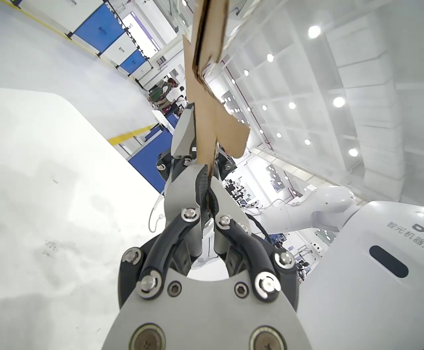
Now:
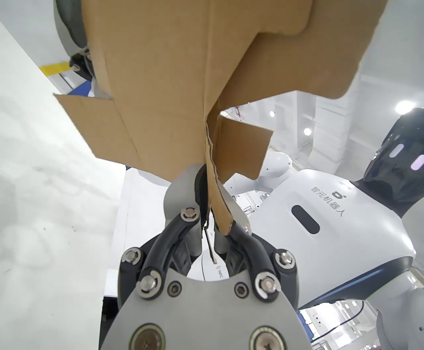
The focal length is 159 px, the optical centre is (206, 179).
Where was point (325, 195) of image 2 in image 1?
[405, 229]
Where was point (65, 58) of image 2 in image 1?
[121, 131]
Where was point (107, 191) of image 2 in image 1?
hidden
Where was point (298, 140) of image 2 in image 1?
[346, 163]
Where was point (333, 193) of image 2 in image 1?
[413, 226]
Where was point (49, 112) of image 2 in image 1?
[122, 180]
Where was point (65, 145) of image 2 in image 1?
[134, 206]
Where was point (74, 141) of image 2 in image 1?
[140, 201]
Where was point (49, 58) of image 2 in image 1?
[110, 133]
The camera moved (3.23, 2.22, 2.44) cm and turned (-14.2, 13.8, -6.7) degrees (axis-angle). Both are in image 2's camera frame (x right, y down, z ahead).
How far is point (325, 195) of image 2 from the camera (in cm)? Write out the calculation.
Same point in image 1: (405, 229)
Lens distortion: too large to triangulate
Estimated depth ~ 32.1 cm
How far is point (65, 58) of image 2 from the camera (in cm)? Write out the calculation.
Same point in image 1: (121, 131)
Lens distortion: too large to triangulate
Estimated depth ~ 181.2 cm
